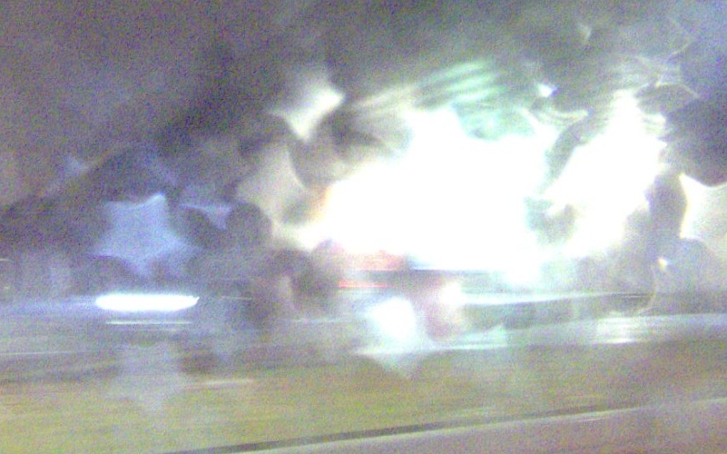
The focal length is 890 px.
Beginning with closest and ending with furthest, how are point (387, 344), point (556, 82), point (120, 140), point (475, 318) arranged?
point (387, 344) < point (475, 318) < point (556, 82) < point (120, 140)

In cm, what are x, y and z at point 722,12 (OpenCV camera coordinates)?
(212, -124, 581)

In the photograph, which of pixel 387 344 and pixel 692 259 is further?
pixel 692 259

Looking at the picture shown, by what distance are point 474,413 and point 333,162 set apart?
67.2 feet

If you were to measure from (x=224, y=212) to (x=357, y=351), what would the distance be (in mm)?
62061

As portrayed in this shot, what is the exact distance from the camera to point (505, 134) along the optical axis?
3220 centimetres

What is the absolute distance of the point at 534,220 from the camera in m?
32.3

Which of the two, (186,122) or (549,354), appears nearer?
(549,354)

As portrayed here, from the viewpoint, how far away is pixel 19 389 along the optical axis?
284 inches

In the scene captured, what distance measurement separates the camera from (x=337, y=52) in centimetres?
2467

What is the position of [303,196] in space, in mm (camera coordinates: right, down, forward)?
(-1848, -883, 27146)

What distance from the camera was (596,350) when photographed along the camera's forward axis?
11.4 metres

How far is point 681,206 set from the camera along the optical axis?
36308mm

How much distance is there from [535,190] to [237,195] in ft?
141

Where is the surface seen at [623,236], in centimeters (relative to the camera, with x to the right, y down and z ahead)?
(936, 35, 3474)

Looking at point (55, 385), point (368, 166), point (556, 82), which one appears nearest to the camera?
point (55, 385)

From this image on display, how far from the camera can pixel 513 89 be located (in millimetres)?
22531

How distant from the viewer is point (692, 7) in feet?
19.2

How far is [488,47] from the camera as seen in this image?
58.2ft

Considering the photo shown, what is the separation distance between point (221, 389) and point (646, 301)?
7418 mm

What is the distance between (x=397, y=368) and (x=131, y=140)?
40.0 m

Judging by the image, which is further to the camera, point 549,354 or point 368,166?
point 368,166

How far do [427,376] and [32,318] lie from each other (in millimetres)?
8789
